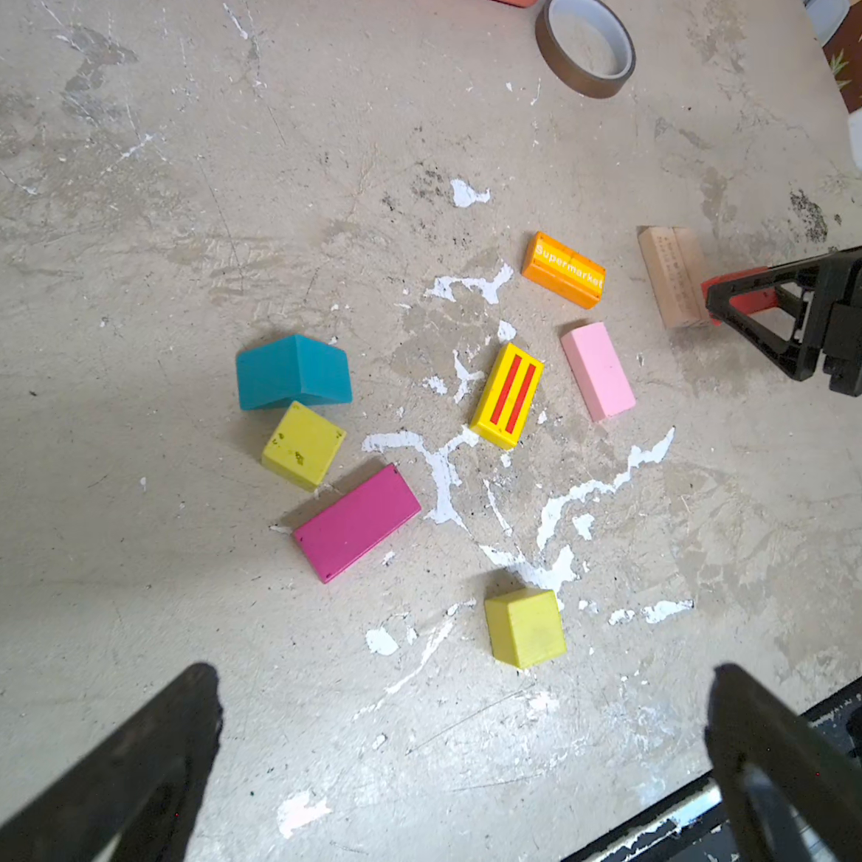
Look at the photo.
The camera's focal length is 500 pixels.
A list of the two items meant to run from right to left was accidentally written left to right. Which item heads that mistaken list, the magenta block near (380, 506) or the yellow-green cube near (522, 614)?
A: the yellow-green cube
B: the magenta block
B
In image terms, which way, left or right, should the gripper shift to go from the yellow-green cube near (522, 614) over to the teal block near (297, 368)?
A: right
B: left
B
